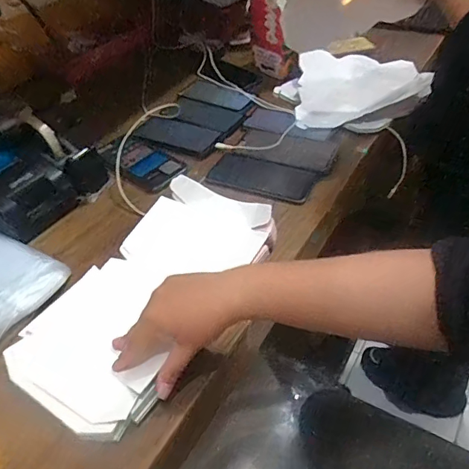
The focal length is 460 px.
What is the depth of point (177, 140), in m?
0.81
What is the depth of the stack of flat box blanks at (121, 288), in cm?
54.2
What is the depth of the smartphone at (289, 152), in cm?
77.2
